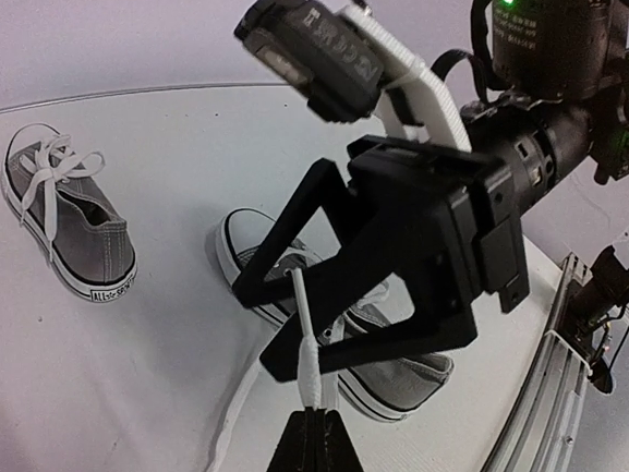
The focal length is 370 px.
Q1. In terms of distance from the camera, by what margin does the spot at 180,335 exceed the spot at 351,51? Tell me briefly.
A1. Just about 0.17 metres.

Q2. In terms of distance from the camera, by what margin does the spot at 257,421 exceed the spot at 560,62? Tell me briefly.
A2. Just about 0.14 metres.

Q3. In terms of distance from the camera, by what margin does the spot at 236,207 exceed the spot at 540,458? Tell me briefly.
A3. Just about 0.14 metres.

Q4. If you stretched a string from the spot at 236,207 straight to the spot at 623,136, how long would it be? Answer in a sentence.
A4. I get 0.38 metres.

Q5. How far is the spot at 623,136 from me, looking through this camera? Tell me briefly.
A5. Around 0.14 metres.

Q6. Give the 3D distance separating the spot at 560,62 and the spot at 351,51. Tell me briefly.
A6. Somewhere around 0.09 metres.

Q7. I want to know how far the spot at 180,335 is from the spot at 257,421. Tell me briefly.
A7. 0.09 metres or so.

